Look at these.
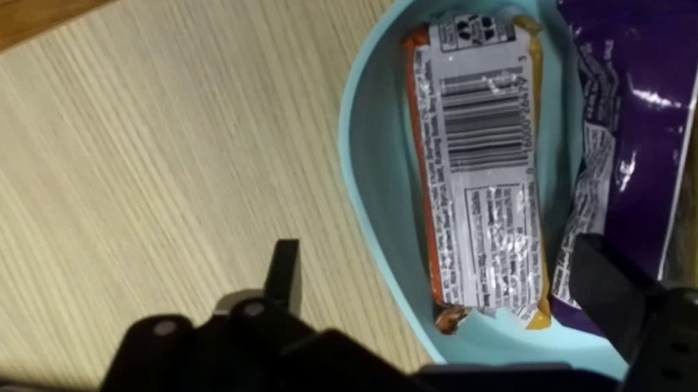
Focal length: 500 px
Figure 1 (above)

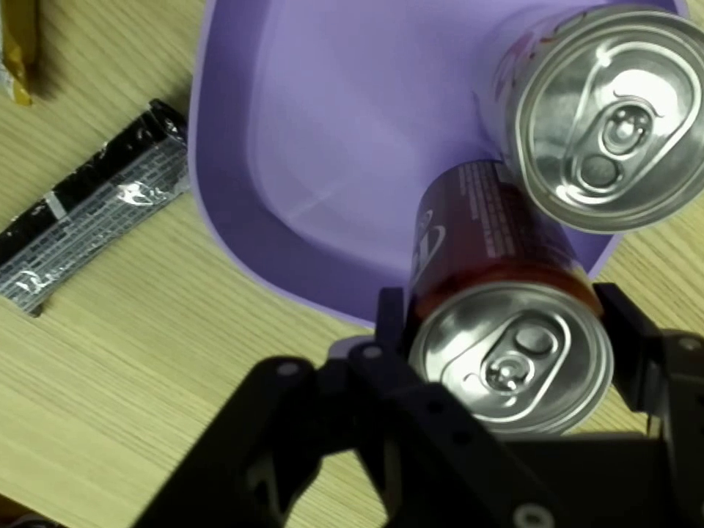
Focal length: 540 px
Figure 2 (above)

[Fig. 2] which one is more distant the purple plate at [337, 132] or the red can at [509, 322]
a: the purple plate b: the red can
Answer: a
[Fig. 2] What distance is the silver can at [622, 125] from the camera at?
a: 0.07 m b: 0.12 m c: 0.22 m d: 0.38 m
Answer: b
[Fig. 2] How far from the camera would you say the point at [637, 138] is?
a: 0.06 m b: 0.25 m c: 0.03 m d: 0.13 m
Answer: d
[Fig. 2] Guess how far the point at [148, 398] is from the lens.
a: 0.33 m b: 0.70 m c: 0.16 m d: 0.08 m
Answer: a
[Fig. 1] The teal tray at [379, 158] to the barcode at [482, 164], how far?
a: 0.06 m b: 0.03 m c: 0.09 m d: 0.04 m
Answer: d
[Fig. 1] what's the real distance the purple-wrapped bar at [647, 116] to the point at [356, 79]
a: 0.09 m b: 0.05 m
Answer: a
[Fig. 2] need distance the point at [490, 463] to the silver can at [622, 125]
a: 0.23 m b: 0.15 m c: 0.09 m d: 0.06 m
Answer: c
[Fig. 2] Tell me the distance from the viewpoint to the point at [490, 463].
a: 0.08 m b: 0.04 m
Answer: a
